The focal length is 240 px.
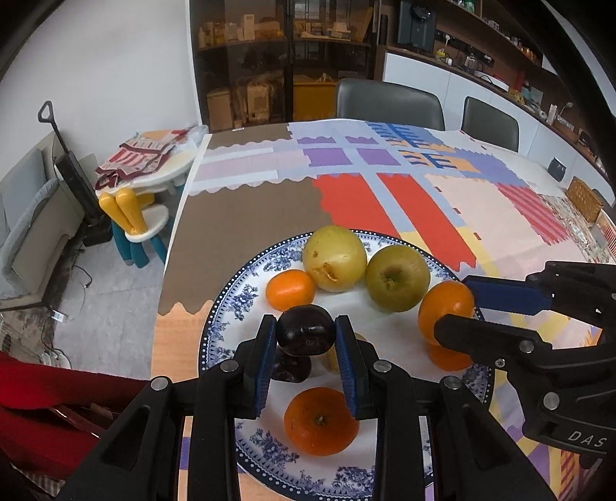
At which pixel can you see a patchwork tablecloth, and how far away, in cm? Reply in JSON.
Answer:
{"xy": [385, 200], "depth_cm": 27.3}

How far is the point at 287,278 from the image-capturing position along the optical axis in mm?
160

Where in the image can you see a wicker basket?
(585, 200)

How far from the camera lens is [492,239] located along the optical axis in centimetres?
23.9

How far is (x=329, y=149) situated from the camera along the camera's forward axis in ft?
1.197

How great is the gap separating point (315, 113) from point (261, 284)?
43.14 inches

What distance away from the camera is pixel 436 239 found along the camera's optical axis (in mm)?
233

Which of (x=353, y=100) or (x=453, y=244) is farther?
(x=353, y=100)

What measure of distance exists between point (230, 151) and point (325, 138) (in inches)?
6.97

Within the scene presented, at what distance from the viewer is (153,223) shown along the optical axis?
0.958 m

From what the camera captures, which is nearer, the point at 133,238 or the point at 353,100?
the point at 353,100

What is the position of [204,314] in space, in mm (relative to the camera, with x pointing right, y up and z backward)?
(-79, -41, -171)

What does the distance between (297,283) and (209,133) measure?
110.9cm

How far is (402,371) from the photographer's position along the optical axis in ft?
0.237

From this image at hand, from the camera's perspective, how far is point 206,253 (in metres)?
0.213

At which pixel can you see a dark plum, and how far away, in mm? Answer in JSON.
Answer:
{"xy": [306, 330], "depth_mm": 109}

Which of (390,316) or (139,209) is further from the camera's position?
(139,209)

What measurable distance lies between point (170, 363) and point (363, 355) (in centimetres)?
13.9

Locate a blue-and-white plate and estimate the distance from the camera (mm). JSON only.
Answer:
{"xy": [227, 293], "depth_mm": 171}

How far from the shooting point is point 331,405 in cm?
10.5

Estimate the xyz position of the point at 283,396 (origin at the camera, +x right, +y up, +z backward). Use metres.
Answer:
(-0.014, -0.085, -0.133)
